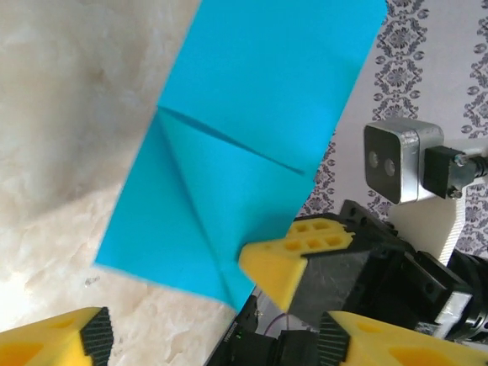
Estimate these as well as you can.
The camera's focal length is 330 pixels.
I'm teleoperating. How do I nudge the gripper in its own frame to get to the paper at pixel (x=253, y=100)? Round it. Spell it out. right by two centimetres; up by five centimetres; forward by eleven centimetres
